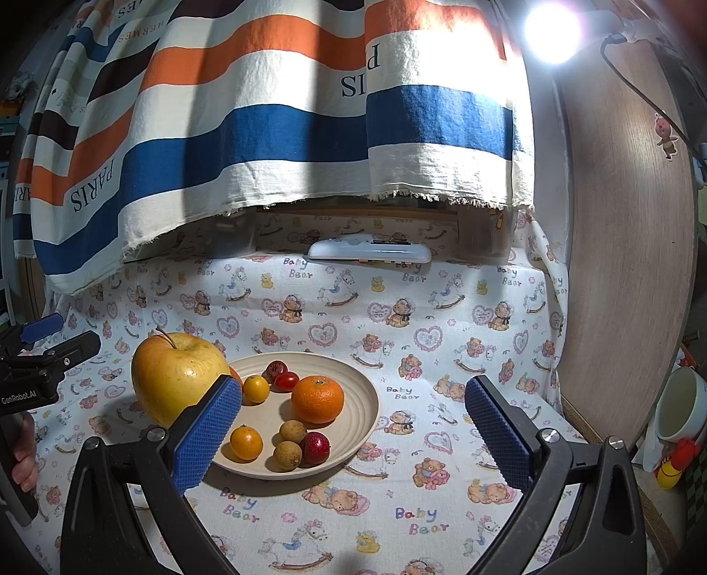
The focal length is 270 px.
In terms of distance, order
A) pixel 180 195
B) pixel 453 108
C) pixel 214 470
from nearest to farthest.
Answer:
pixel 214 470
pixel 453 108
pixel 180 195

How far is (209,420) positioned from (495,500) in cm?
21.7

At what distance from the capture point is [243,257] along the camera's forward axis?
0.337 metres

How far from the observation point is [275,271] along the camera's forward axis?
31.3cm

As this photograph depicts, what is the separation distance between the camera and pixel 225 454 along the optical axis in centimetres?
18.5

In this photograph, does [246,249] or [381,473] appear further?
[246,249]

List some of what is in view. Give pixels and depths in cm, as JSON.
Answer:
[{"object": "bear-print cloth", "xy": [442, 310], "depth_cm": 31.9}, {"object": "cream plate", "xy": [358, 420], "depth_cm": 24.2}]

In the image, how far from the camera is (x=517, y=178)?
216 mm

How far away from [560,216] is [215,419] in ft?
1.375

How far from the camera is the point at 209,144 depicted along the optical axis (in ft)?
0.810

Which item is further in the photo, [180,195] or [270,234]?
[270,234]

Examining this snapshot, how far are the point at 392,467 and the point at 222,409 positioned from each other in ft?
0.542

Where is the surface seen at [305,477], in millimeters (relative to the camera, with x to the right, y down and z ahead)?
(-38, 142, 179)

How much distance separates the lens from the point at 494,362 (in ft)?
0.974

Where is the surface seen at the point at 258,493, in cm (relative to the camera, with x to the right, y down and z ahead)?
(-7.2, 14.8, 15.7)

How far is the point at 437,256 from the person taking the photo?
0.343 metres

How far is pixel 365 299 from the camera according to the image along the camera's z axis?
0.317 metres

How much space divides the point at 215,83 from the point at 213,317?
0.312m
